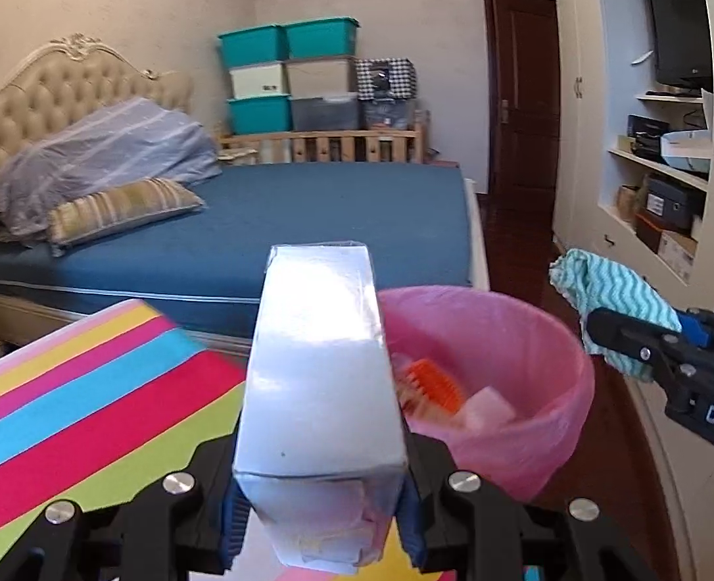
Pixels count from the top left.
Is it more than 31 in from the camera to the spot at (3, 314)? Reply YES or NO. YES.
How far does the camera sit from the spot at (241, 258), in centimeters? About 93.5 cm.
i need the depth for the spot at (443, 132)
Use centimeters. About 372.8 cm.
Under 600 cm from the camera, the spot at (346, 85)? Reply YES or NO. YES.
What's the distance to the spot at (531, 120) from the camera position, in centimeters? About 327.0 cm.
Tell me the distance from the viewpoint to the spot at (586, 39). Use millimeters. About 1671 mm.
